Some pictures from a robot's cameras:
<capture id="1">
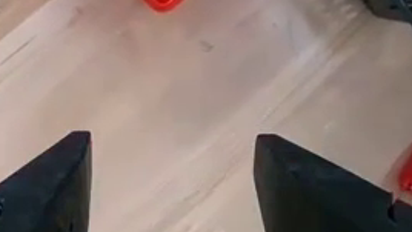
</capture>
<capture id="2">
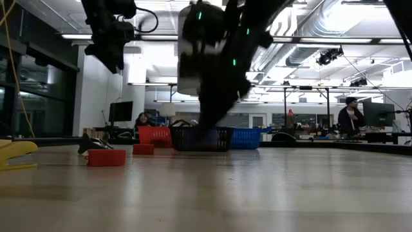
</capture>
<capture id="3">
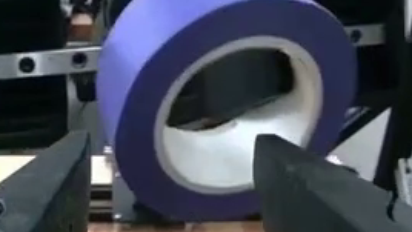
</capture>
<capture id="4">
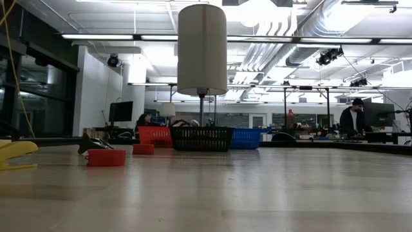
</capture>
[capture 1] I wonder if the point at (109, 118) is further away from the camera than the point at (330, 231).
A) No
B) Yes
B
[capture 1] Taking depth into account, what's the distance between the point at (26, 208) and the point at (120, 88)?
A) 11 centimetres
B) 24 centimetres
B
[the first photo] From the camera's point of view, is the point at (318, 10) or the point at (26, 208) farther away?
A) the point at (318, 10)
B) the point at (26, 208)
A
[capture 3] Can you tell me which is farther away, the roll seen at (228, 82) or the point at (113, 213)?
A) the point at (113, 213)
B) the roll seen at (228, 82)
A
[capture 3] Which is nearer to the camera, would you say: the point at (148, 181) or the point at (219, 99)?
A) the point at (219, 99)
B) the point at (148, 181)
B
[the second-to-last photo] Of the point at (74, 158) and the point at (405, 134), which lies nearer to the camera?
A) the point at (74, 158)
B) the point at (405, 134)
A
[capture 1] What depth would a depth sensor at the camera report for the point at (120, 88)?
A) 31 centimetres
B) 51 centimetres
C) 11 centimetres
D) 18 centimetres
A
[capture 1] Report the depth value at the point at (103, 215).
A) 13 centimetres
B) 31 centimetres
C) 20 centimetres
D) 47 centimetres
B
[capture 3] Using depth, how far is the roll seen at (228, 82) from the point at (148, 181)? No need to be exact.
4 centimetres
